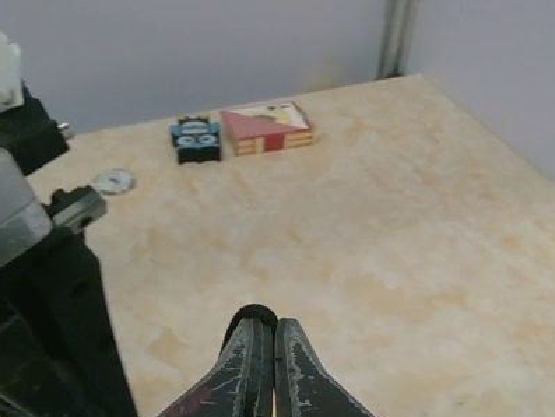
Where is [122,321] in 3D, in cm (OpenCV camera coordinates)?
(-12.6, 9.2, 48.8)

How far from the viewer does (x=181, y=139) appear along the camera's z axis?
66.1 centimetres

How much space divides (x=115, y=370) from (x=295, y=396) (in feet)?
0.489

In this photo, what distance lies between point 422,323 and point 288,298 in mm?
115

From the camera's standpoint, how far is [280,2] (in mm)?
768

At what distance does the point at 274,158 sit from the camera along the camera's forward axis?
0.675 meters

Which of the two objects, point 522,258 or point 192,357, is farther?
point 522,258

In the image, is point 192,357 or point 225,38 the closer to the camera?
point 192,357

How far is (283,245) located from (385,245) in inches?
3.84

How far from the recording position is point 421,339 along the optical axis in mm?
487

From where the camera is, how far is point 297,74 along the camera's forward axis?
84.4 centimetres

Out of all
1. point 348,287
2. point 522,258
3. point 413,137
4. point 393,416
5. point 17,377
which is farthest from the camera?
point 413,137

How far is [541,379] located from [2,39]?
0.451 metres

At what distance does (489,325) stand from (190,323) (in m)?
0.251

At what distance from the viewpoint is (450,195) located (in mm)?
640

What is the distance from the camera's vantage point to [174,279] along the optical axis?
0.526m

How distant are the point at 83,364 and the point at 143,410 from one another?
0.233 meters

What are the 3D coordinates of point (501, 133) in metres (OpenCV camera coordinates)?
(0.272, -0.090, 0.735)

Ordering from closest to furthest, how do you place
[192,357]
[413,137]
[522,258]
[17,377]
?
[17,377] → [192,357] → [522,258] → [413,137]

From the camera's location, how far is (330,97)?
2.590 feet

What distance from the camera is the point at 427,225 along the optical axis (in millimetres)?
600

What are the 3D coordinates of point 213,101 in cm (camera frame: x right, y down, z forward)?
(-8.4, -14.0, 81.2)

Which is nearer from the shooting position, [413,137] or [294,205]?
[294,205]
